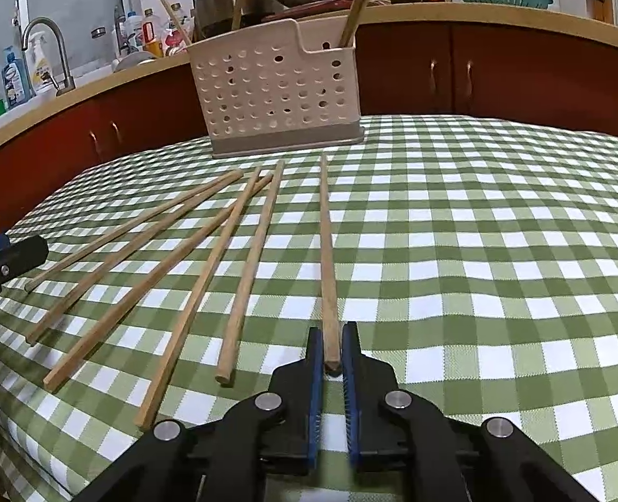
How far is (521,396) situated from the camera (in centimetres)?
9.2

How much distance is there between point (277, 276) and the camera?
176 millimetres

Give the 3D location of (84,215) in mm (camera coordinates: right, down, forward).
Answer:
(-274, -44, 330)

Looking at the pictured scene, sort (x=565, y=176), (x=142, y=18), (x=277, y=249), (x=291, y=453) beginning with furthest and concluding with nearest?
(x=142, y=18), (x=565, y=176), (x=277, y=249), (x=291, y=453)

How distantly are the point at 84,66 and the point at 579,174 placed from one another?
5.555 ft

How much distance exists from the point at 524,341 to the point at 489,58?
1.924 feet

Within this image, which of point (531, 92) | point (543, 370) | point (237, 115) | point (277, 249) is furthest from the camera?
point (531, 92)

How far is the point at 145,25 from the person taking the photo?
3.184ft

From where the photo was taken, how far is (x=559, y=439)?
0.07 meters

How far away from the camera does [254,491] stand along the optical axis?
0.05 m

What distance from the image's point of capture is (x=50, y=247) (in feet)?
0.91

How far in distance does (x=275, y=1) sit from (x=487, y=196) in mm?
1120

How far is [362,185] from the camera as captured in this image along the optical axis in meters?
0.25

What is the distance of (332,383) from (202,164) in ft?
1.11

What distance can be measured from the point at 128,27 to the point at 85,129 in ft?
2.44

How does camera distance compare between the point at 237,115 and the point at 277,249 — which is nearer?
the point at 277,249

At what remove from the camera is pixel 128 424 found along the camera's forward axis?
11.0cm

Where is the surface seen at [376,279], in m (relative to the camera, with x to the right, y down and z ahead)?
(0.033, 0.014, 0.161)

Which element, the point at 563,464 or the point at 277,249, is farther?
the point at 277,249

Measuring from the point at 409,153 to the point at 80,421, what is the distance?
32.7 cm

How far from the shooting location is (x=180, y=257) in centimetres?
20.5

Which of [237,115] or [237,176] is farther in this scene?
[237,115]

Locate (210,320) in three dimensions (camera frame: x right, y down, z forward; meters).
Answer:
(-0.049, 0.034, 0.155)
